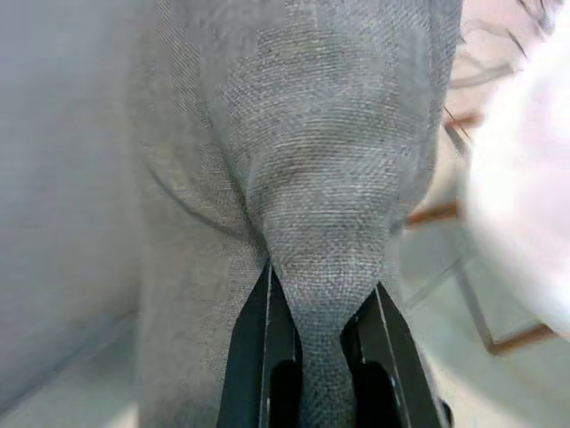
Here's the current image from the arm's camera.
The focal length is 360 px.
Is the spot at (272, 72) at less than 17 centimetres from the camera?
=> yes
Tell me how much more distant the spot at (208, 279) is than the spot at (403, 166).
=> 4.5 centimetres
What's the depth to the spot at (492, 378)?
=> 82.3 centimetres
